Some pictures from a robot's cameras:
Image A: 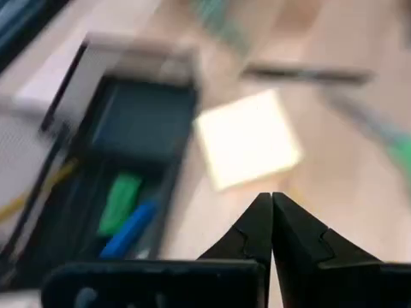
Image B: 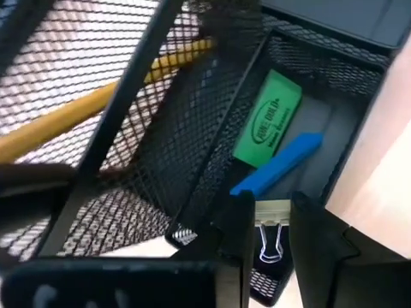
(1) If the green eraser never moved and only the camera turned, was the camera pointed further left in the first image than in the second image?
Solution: no
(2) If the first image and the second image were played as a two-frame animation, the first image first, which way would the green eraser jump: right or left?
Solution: right
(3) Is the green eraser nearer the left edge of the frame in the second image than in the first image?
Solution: no
